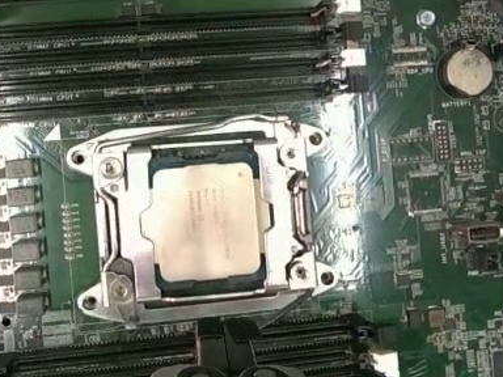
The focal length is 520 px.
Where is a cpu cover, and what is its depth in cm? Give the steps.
Position in the image: (197, 136)
Edges: (96, 229), (310, 210)
Apparent size = √((310 − 96)² + (229 − 210)²) = 215 px
Real size ≈ 8.3 cm
Distance from the camera = focal length × real size / apparent size = 520 × 8.3 / 215 = 20.1 cm
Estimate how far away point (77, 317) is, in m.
0.199
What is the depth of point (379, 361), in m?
0.191
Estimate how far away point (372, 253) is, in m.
0.210
